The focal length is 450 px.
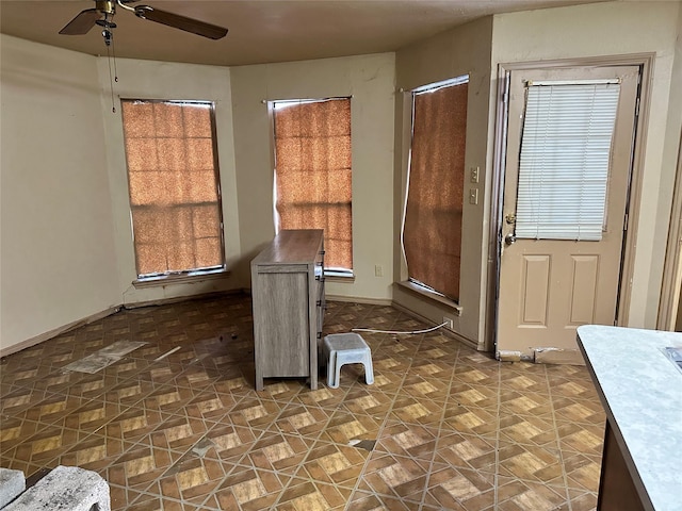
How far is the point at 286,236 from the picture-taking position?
3840 mm

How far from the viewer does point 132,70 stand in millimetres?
4484

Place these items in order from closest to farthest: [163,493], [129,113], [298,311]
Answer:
1. [163,493]
2. [298,311]
3. [129,113]

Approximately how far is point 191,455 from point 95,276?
2.77 meters

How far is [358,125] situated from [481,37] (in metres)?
1.54

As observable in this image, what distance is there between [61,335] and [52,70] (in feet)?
7.64

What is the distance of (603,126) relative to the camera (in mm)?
3059

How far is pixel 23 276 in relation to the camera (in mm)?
3740

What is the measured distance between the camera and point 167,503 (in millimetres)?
2027

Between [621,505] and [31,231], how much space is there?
4.31 meters

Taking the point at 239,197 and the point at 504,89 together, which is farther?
the point at 239,197

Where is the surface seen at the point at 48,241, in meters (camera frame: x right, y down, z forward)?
(-2.54, -0.13, 3.94)

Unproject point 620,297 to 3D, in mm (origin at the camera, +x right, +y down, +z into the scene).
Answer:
(1998, 301, 3234)

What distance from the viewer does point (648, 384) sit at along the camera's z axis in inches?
45.7

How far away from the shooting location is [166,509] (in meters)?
1.99

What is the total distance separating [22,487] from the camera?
1.68 meters

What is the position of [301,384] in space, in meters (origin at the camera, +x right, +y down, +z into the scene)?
(-0.27, 0.88, 3.08)

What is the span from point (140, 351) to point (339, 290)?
2.10m

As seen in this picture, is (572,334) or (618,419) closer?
(618,419)

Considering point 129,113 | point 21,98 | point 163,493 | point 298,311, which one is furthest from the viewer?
point 129,113

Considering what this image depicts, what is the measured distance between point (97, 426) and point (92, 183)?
2601mm

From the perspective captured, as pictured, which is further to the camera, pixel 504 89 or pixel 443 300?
pixel 443 300

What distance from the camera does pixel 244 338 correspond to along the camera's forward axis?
3.94 m
